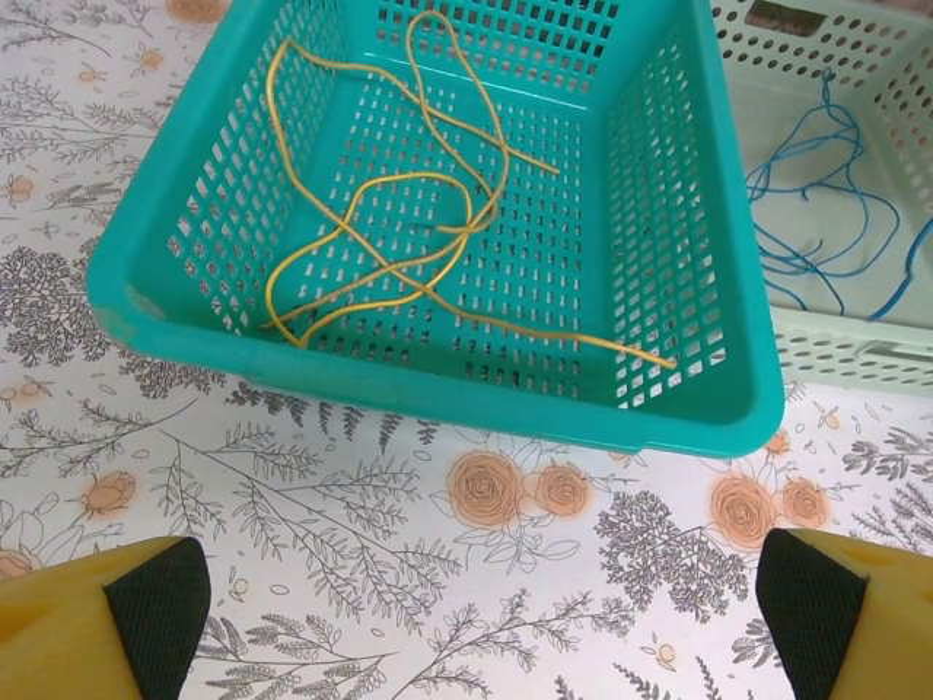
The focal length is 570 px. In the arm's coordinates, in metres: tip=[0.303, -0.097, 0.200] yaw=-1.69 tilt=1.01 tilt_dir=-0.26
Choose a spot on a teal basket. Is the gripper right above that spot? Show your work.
Teal basket: pixel (630, 248)
Going straight down, the gripper lands at: (388, 640)
Error right in the image ≈ 0.129 m
Error up in the image ≈ 0.213 m
Image right, in the arm's axes = (cos(yaw), sin(yaw)) = (cos(-1.69), sin(-1.69)) = (-0.119, -0.993)
Image up, in the arm's axes = (-sin(yaw), cos(yaw)) = (0.993, -0.119)
Move = error right × image right + error up × image up = 0.129 × (-0.119, -0.993) + 0.213 × (0.993, -0.119) = (0.196, -0.153) m
Target = tip + move = (0.303, -0.097) + (0.196, -0.153) = (0.499, -0.250) m
Length of the move = √(0.196² + (-0.153)²) = 0.249 m
Lined up (within 0.02 m)? 0.249 ≥ 0.02, so no
